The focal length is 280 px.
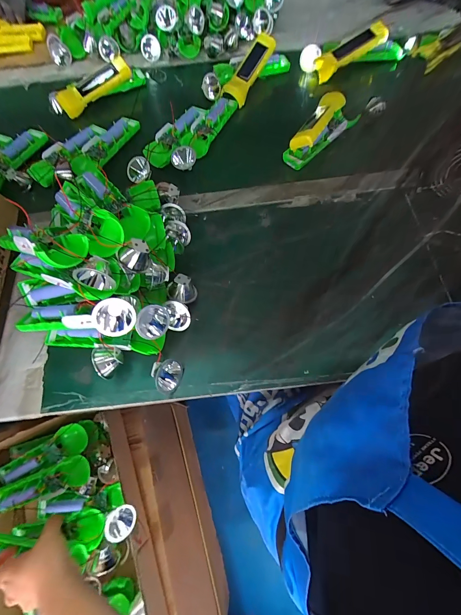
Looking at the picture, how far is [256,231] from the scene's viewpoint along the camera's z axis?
0.46 m

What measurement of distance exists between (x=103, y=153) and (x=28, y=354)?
37.5 cm

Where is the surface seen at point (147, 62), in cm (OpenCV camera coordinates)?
(-19.2, -56.2, 64.2)

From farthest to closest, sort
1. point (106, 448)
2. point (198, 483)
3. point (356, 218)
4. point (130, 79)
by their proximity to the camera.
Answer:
point (198, 483)
point (130, 79)
point (106, 448)
point (356, 218)

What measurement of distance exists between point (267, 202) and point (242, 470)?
43.7 centimetres

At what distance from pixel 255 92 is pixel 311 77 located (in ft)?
0.46

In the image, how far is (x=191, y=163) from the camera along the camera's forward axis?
50.5 cm

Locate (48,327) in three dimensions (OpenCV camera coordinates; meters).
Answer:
(-0.236, 0.026, 0.363)

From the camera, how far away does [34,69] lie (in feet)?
2.14

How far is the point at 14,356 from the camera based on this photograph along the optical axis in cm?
39.7

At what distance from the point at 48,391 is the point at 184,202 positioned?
1.133 feet

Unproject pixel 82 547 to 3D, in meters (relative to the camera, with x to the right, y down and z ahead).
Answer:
(-0.202, 0.326, 0.380)

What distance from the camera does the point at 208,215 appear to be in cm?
47.0

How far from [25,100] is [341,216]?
2.441ft

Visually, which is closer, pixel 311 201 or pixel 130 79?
pixel 311 201

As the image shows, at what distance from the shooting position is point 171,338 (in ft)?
1.29

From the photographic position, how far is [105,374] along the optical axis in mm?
353

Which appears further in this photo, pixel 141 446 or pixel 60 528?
pixel 141 446

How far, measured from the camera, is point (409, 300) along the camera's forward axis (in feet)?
1.36

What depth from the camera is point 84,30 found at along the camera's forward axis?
62.3 cm

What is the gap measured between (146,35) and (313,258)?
634 millimetres

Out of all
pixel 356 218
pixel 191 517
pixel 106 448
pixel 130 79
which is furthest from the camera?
pixel 191 517
